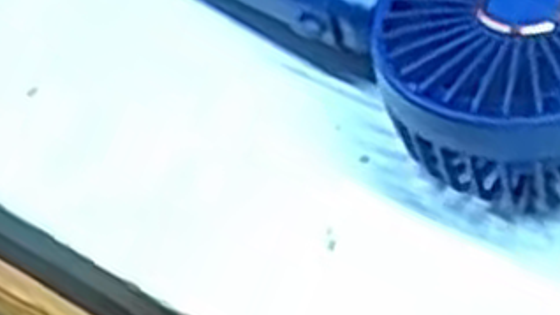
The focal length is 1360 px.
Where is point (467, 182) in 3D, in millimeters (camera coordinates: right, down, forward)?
(53, 7, 381)

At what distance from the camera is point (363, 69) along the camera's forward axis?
42.5 cm

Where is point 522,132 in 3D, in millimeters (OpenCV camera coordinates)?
(63, -6, 350)

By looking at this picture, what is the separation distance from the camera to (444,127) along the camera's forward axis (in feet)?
1.187

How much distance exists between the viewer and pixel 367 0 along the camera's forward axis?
1.360ft

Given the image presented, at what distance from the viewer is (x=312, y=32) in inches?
16.84

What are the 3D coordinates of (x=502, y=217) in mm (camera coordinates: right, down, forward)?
(63, 17, 381)

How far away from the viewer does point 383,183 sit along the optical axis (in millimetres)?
401

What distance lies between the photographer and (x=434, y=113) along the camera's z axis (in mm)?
362

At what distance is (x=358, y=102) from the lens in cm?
42.5

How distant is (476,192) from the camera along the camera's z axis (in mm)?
382

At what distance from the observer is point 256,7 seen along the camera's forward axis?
0.444 metres
